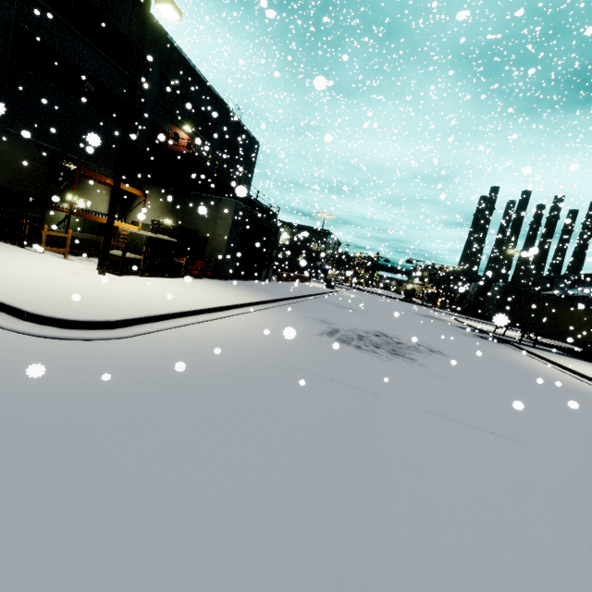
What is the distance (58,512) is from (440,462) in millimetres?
4272

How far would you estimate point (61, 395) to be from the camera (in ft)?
11.8

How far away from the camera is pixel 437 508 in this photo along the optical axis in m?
3.17

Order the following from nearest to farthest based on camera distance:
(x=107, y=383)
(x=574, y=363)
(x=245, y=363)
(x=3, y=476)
(x=3, y=476)
(x=107, y=383)
(x=245, y=363)
(x=574, y=363)

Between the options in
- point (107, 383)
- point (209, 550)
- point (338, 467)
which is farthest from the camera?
point (107, 383)

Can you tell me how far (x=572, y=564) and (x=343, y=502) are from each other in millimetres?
2236

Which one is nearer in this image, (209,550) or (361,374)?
(209,550)

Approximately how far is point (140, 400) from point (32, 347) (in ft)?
7.65

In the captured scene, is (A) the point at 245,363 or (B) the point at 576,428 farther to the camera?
(B) the point at 576,428

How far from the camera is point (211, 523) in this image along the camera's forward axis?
239 cm

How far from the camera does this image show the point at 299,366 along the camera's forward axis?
665 centimetres

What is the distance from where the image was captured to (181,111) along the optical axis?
22938 mm

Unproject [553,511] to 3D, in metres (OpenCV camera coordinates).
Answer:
(3.12, 2.62, 3.59)

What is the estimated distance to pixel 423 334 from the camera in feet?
57.0

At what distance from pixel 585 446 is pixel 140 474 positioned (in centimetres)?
806

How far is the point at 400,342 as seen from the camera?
12.8 m

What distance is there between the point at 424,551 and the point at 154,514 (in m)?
2.31

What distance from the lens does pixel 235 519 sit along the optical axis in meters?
2.48

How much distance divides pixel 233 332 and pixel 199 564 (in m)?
6.27

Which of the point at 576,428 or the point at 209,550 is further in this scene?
the point at 576,428

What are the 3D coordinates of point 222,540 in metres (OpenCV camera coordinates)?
(-0.56, 1.88, 2.27)

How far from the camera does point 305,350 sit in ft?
26.7

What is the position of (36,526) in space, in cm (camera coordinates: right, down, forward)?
(-180, 161, 206)
